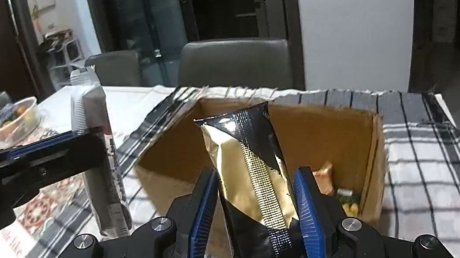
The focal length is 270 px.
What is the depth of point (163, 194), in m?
0.24
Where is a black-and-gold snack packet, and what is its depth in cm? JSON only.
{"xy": [262, 223], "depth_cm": 10.4}
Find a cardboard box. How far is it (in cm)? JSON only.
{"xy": [346, 138], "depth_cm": 30.4}
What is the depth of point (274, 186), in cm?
11.3
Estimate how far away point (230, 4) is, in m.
3.37
